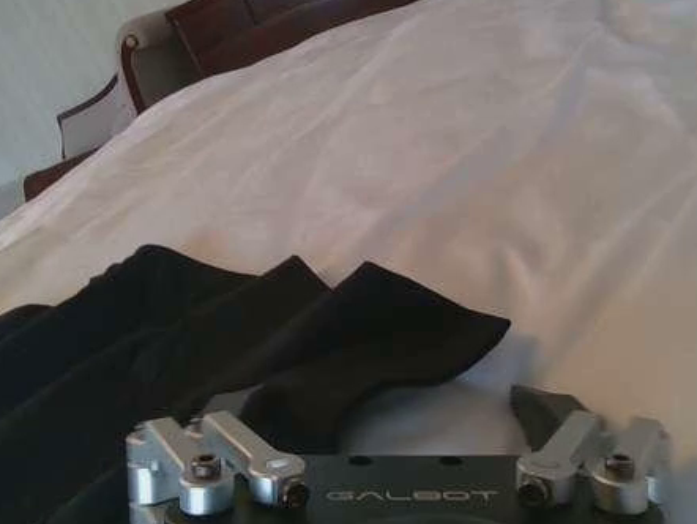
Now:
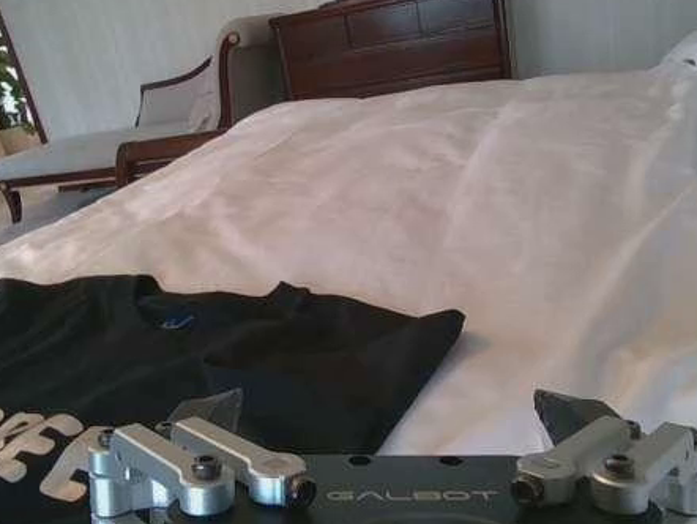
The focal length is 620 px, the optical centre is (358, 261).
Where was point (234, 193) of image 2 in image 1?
[98, 191]
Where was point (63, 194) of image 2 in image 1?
hidden
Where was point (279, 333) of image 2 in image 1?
[88, 343]
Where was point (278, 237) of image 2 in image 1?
[131, 226]
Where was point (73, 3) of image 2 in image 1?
out of view
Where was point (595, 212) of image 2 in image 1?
[484, 97]
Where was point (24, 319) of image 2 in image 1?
out of view
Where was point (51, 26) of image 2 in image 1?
out of view
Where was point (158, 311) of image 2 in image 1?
out of view
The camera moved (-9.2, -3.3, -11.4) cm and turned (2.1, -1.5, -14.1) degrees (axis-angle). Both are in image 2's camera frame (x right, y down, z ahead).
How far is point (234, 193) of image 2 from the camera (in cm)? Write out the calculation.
In image 1: (98, 191)
Lens distortion: small
Without the rotation = (98, 191) rotated by (-2.1, 1.5, 14.1) degrees = (140, 156)
Parallax in x = 140 - 234 = -94 px
Pixels from centre = 140 - 358 = -218 px
Depth = (focal length * move right - pixels from centre * move ahead) / parallax = (620 * (-9.2) - (-218) * (-11.4)) / (-94) = (-5704 - 2485.2) / (-94) = -8189.2 / (-94) = 87.1 cm
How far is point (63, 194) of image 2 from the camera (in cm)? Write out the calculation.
In image 1: hidden, so can't triangulate
Estimated depth ~ 413.2 cm
